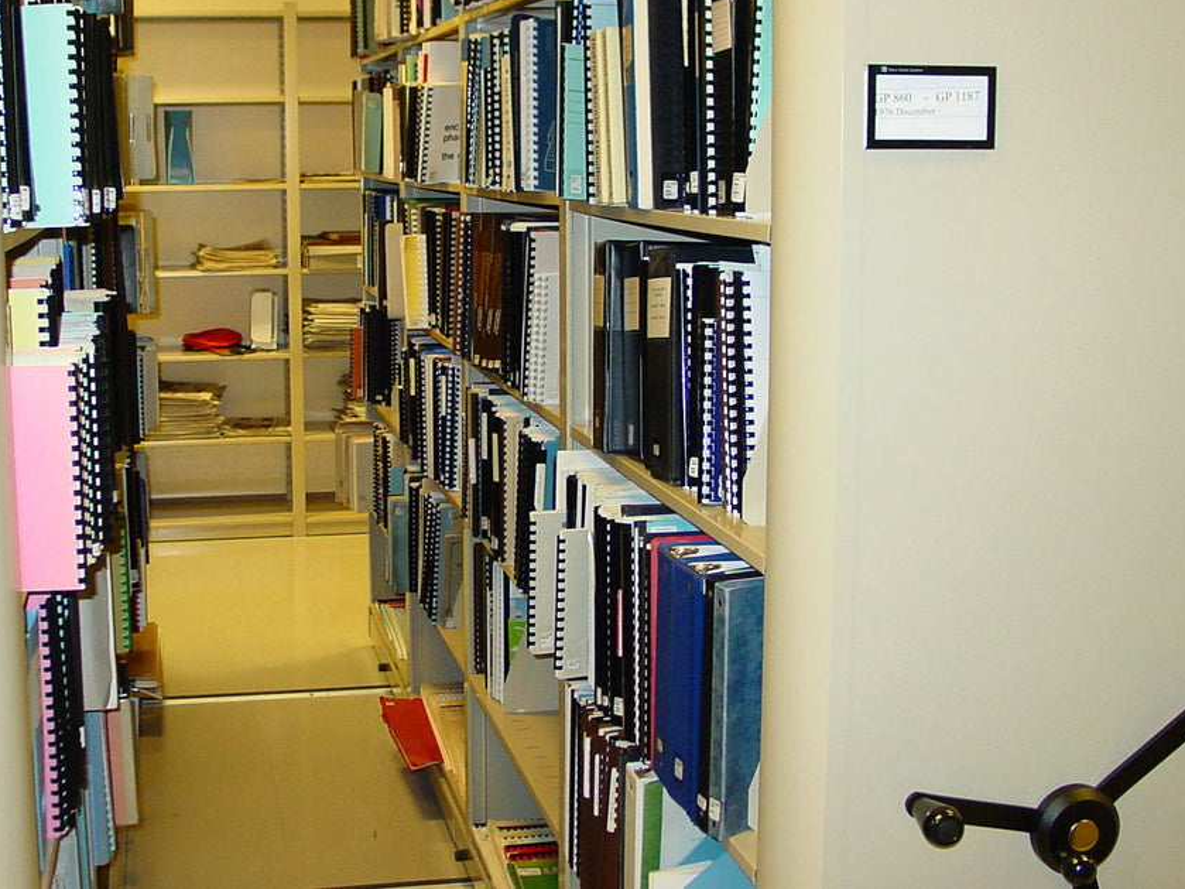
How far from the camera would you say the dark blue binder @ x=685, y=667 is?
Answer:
7.8 ft
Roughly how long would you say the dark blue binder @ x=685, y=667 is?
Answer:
1.0 ft
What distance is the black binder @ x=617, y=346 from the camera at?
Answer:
8.4 ft
